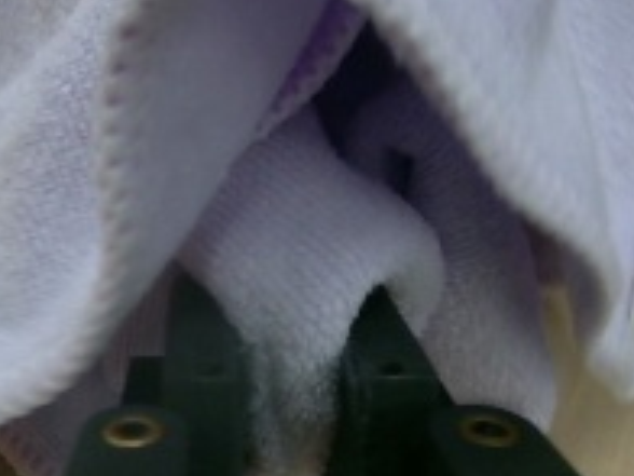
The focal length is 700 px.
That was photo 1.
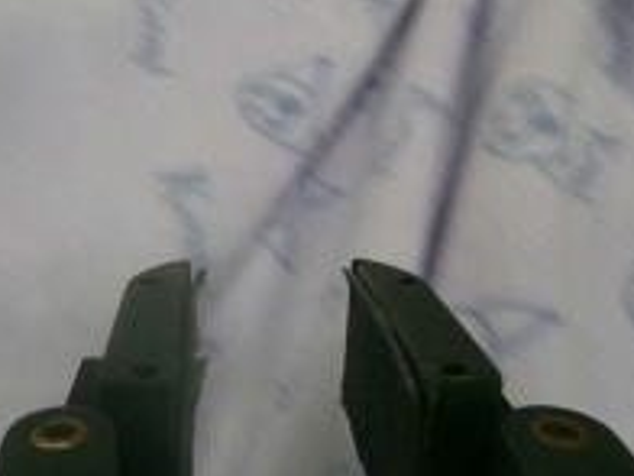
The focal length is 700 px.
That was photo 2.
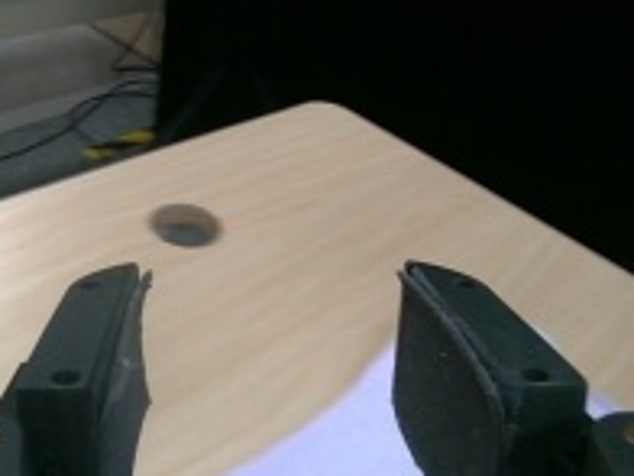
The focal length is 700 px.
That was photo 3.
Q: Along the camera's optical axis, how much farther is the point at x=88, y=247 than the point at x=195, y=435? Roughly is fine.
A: roughly 9 cm
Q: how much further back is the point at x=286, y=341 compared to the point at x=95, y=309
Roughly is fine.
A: roughly 32 cm
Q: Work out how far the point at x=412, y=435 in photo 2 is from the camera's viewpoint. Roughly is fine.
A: roughly 8 cm
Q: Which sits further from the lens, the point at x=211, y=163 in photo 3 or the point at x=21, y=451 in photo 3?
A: the point at x=211, y=163 in photo 3
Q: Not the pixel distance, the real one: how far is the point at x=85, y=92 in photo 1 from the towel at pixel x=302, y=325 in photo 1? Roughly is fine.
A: roughly 4 cm
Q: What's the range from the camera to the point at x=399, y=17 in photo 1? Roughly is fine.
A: roughly 7 cm
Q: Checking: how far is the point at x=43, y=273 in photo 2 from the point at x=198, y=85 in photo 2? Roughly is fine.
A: roughly 7 cm
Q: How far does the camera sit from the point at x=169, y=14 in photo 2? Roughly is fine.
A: roughly 18 cm
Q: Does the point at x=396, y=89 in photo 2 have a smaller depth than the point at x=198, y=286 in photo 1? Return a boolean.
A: false
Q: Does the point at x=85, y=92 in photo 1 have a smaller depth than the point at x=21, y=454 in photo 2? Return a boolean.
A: false
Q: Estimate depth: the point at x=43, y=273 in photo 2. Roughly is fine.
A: roughly 11 cm
